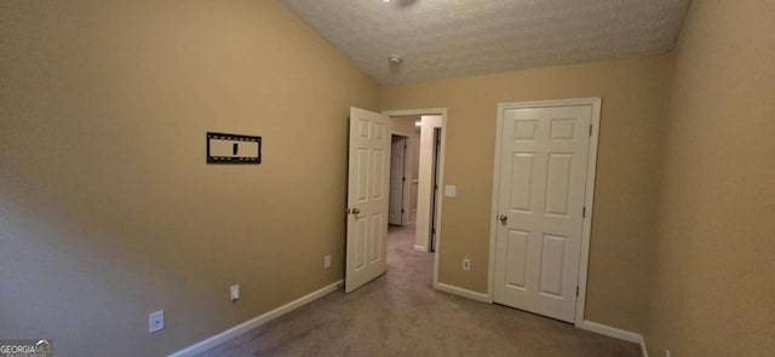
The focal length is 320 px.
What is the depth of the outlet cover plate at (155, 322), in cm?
198.9
